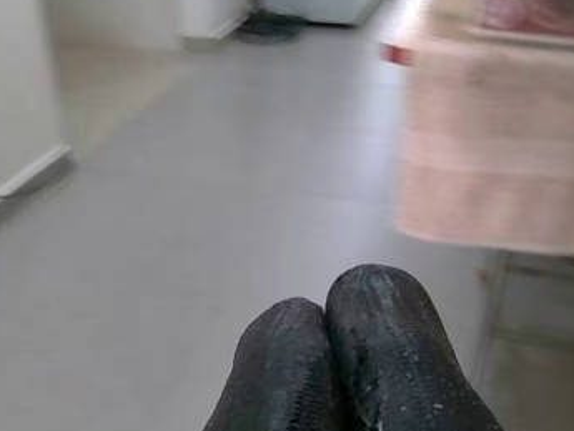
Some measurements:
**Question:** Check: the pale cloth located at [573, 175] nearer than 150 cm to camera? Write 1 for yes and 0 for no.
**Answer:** 1

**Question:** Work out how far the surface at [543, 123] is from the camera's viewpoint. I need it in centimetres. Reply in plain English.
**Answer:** Depth: 70.3 cm.

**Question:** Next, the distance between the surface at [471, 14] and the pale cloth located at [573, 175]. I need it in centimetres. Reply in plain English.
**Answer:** Approximately 20.1 cm.

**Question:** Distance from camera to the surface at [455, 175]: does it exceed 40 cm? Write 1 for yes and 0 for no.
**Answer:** 1

